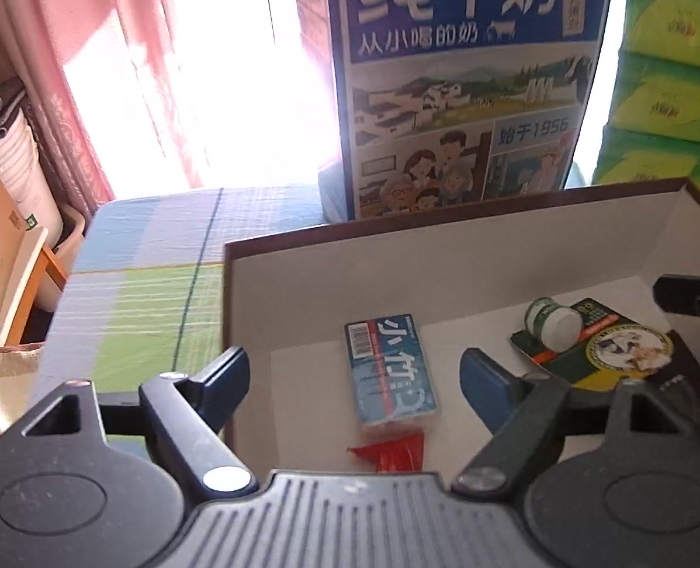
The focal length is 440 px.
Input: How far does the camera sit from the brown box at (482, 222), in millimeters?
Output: about 258 mm
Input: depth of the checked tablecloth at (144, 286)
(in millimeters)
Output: about 376 mm
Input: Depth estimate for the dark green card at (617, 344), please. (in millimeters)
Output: about 266 mm
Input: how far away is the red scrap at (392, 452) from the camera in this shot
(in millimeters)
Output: about 247 mm
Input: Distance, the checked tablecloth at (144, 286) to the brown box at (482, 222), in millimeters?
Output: about 302 mm
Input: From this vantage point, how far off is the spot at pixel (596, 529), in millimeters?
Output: about 46 mm
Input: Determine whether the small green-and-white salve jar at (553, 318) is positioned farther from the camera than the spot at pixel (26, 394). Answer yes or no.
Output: no
